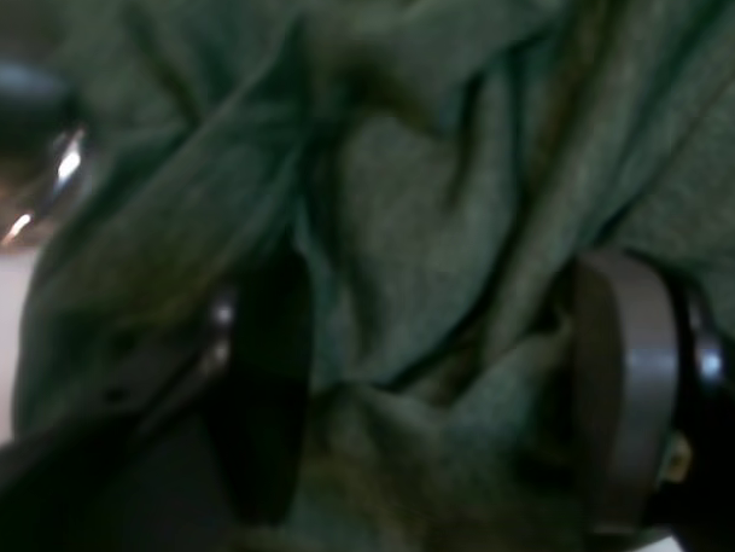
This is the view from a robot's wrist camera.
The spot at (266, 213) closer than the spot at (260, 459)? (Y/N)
N
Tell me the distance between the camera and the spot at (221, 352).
0.087 m
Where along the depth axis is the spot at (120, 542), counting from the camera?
0.072 m
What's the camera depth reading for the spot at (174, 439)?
0.080 m
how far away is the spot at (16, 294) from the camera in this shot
0.178 m
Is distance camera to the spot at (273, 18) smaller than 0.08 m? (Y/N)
N
